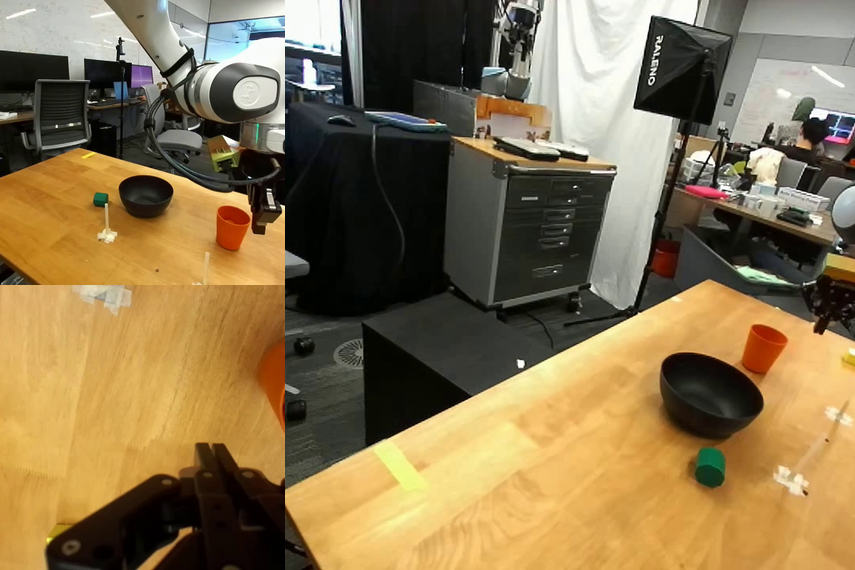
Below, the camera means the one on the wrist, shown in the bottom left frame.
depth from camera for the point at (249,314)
235 mm
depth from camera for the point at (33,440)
305 mm
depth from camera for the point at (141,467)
309 mm
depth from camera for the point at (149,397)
274 mm
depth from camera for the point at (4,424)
299 mm
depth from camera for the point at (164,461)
303 mm
